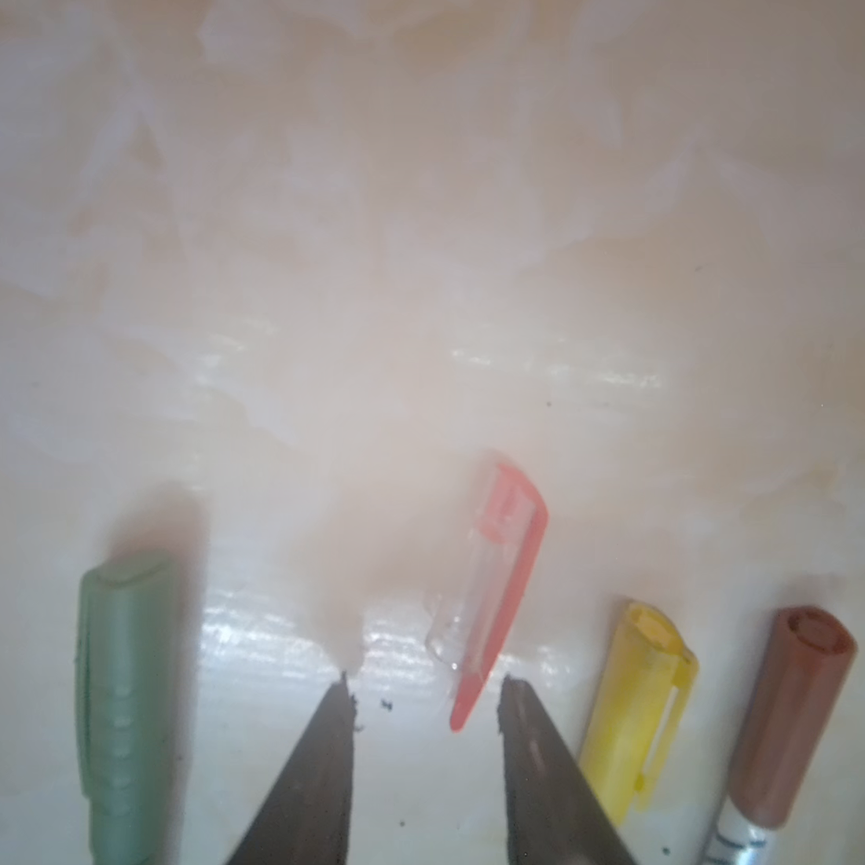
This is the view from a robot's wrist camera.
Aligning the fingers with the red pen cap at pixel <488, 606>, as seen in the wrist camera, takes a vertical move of 10 mm up.
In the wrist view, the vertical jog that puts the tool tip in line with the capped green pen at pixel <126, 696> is 7 mm up.
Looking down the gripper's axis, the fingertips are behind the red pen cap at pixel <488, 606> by 13 mm.
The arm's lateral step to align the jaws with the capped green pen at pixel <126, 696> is 50 mm left.
